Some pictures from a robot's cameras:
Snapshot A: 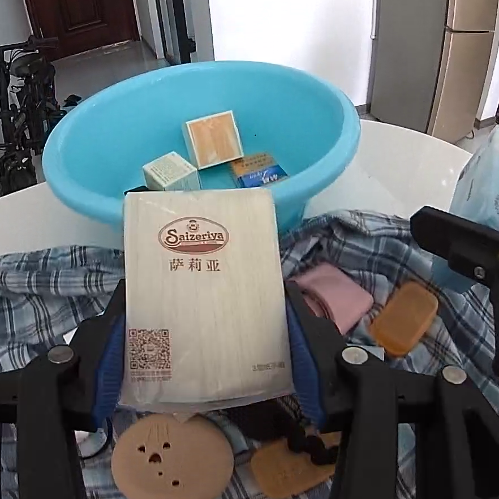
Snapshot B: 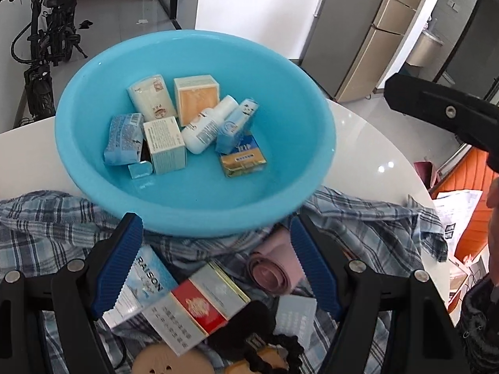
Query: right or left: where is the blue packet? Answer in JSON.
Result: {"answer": "left"}
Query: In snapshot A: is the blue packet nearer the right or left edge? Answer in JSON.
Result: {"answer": "right"}
